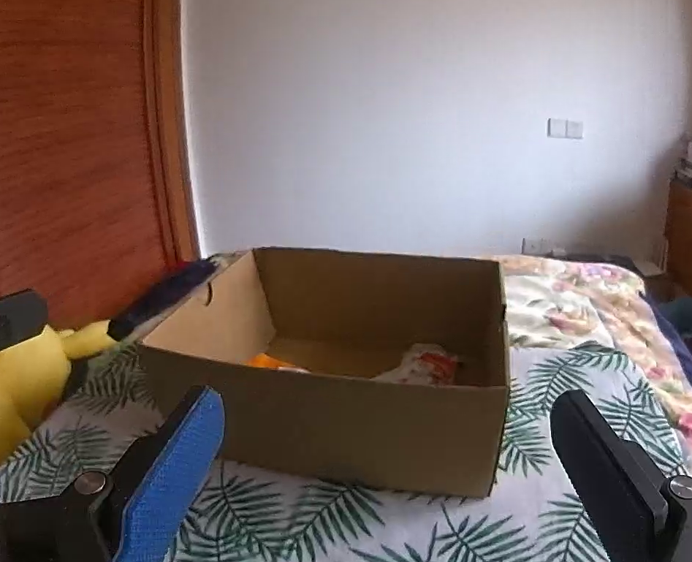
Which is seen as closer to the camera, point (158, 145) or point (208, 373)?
point (208, 373)

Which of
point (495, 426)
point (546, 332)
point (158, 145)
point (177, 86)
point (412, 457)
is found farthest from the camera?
point (177, 86)

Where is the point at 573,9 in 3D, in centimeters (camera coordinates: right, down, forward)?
(103.0, -125.9, 160.5)

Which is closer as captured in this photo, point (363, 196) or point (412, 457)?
point (412, 457)

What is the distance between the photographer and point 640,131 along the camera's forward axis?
1741 mm

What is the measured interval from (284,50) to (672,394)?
213.6 cm

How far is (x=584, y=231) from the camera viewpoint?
2024 mm

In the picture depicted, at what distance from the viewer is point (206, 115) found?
2.250m

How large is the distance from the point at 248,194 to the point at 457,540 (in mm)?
2271

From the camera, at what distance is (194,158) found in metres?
2.370

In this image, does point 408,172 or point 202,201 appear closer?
point 408,172

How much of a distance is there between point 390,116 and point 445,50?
0.418 meters

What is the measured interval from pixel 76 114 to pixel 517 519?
1.214m

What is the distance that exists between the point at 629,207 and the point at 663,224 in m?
0.228

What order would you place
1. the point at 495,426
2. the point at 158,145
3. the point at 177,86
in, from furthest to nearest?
1. the point at 177,86
2. the point at 158,145
3. the point at 495,426

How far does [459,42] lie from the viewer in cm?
181.3

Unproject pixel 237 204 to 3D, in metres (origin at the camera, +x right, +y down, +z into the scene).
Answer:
(-0.608, -0.416, 2.421)

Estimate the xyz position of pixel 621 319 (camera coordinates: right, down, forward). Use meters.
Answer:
(0.744, 0.111, 1.054)

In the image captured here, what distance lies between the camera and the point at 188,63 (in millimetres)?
2150

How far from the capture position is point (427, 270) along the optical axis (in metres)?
0.508

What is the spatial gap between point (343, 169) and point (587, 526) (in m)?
2.072

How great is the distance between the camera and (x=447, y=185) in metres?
2.108

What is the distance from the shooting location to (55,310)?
3.090 ft
